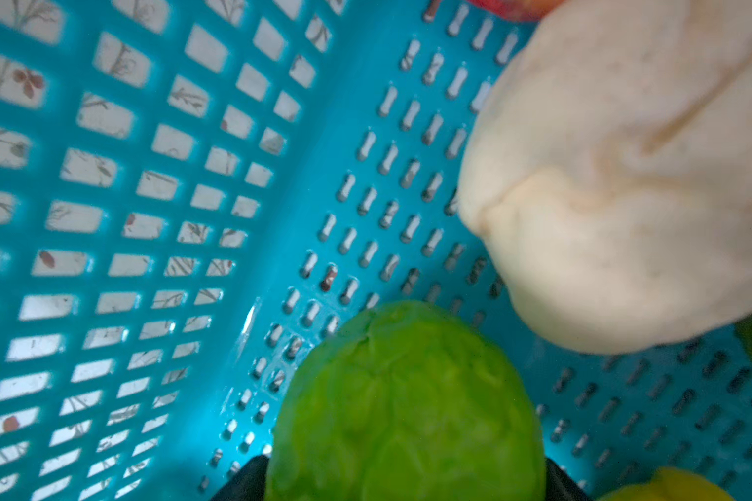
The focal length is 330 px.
Which half of the picture would contain the beige round fruit @ 650,179, right or left, after a flip that keeps the top and bottom edges where they are?

Left.

If this photo were mirrored left-to-right, would the beige round fruit @ 650,179 then appear to the left of the bumpy green ball @ 403,445?

Yes.

A gripper starting at the camera moves straight at a fixed speed. Which of the bumpy green ball @ 403,445 or the beige round fruit @ 650,179 takes more time to reach?

The bumpy green ball.

First claim: the beige round fruit @ 650,179 is nearer the camera than the bumpy green ball @ 403,445. Second claim: the bumpy green ball @ 403,445 is nearer the camera than the beige round fruit @ 650,179. Which is true, the second claim or the first claim?

The first claim.

